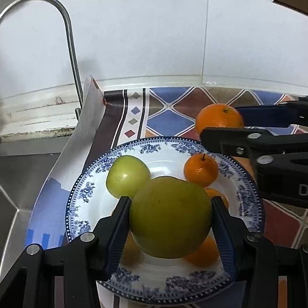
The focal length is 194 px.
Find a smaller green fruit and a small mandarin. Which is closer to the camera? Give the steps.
Smaller green fruit: at (128, 176), depth ~ 18.7 cm
Small mandarin: at (200, 168), depth ~ 21.4 cm
Depths: 18.7 < 21.4
Closer to the camera: smaller green fruit
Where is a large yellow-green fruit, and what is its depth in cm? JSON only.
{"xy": [170, 215], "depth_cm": 9.1}
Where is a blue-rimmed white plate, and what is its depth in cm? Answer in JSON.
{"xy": [85, 198], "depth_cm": 20.2}
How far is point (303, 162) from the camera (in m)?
0.067
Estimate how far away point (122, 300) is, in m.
0.129
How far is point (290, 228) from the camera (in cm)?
18.3
